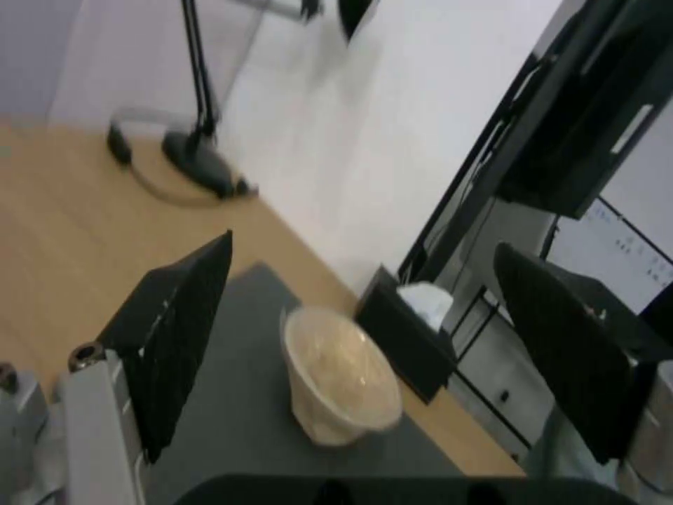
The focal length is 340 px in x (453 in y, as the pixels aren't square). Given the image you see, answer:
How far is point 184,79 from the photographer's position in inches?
32.18

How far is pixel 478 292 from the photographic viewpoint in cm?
267.2

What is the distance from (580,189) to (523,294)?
0.738 metres

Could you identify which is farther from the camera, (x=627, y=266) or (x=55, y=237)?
(x=627, y=266)

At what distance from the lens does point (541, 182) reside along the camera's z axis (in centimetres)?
77.9

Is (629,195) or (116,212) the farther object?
(629,195)

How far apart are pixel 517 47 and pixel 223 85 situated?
2.155 feet

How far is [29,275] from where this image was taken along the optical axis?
11.70 inches

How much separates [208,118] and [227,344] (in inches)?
15.75

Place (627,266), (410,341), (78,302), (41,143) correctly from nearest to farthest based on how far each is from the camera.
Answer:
(78,302) < (41,143) < (410,341) < (627,266)

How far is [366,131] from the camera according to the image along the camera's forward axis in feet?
2.573

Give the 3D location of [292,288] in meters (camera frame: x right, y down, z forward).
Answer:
(-0.076, 0.048, 0.622)

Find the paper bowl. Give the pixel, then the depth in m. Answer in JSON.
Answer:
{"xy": [341, 375], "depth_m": 0.473}

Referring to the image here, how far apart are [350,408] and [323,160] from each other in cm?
48.7

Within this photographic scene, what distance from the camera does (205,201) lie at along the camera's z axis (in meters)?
0.623

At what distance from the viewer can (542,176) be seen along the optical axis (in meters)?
0.785

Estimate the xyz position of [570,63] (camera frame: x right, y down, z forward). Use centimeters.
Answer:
(55.0, -33.1, 78.1)

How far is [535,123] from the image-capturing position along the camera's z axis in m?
0.821
